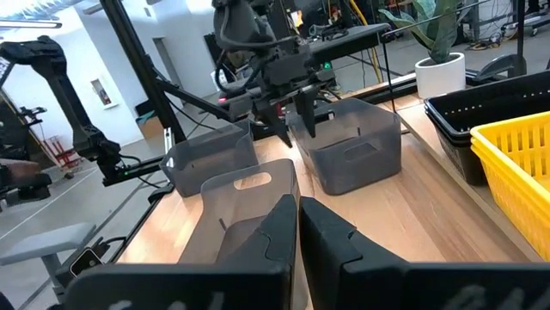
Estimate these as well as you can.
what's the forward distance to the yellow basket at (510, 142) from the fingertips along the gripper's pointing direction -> Along the gripper's pointing direction, the yellow basket lies ahead of the fingertips by 12.4 centimetres.
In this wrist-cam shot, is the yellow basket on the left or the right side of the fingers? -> Relative to the end effector, the yellow basket falls on the right.
